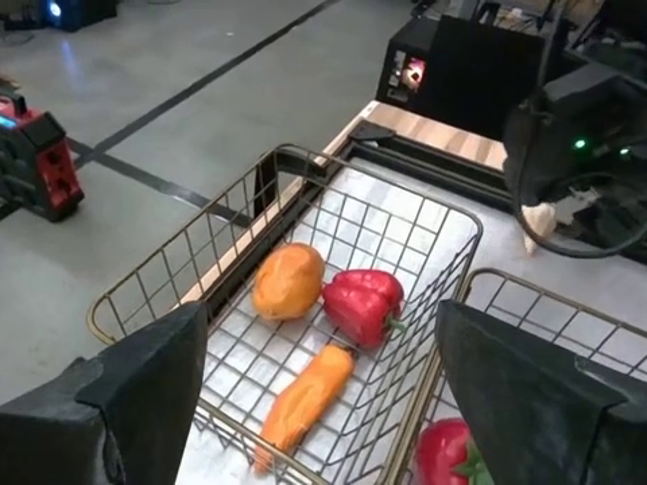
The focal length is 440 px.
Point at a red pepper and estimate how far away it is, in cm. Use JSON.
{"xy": [363, 295], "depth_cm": 40.6}
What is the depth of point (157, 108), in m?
2.30
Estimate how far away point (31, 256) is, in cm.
155.3
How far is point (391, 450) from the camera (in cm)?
25.2
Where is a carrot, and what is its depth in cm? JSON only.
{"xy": [302, 402], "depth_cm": 35.2}
